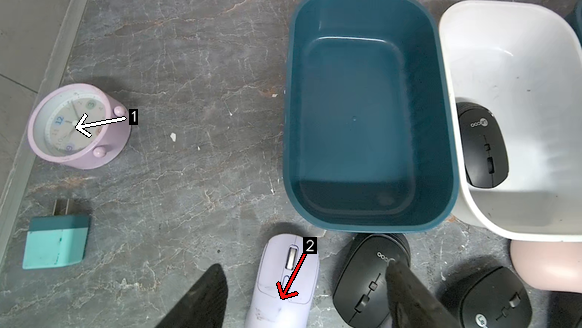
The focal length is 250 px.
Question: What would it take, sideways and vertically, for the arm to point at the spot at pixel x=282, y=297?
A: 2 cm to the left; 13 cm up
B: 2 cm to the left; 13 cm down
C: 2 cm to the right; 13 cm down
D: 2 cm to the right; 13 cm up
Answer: B

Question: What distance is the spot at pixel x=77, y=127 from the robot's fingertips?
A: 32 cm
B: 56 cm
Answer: A

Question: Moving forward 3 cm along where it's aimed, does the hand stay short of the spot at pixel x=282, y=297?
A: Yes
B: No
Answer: A

